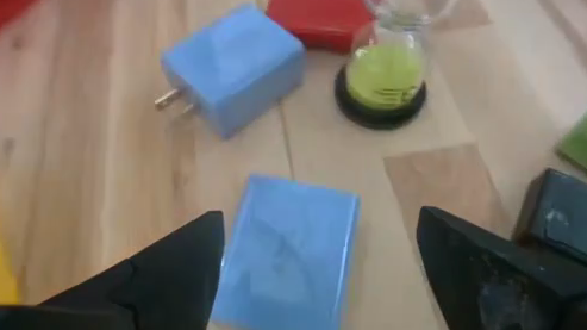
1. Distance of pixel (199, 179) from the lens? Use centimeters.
about 17.9cm
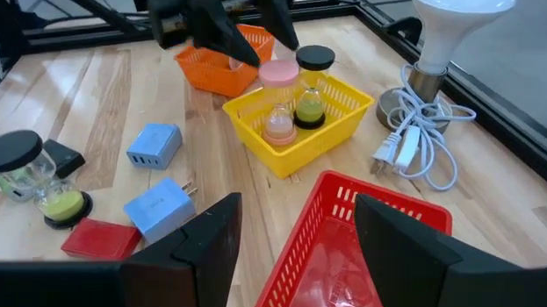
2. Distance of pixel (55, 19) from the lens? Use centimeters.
about 66.9cm
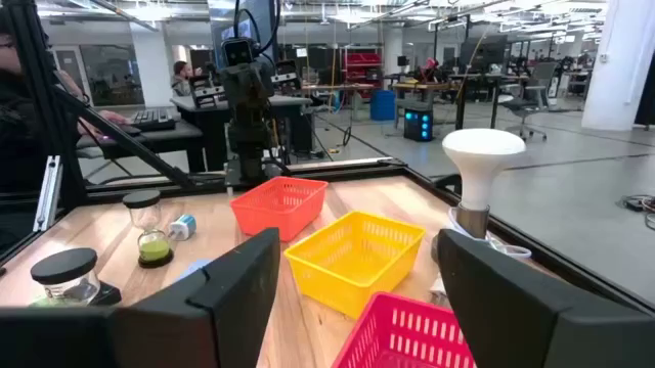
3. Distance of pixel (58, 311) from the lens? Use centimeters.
about 3.5cm
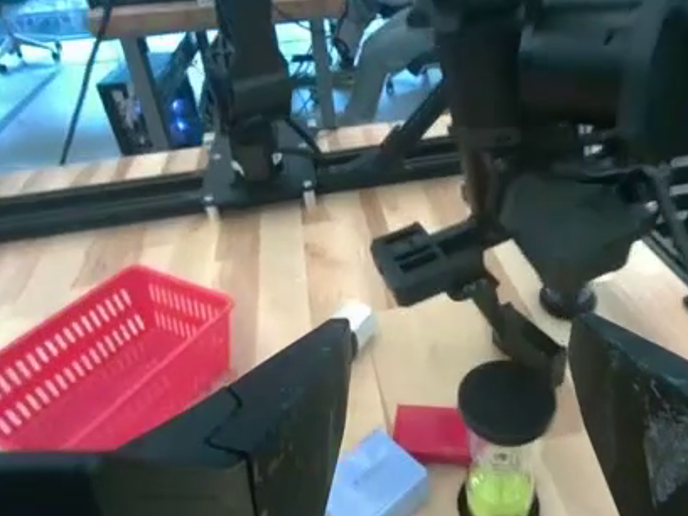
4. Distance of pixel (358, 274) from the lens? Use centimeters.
about 50.5cm
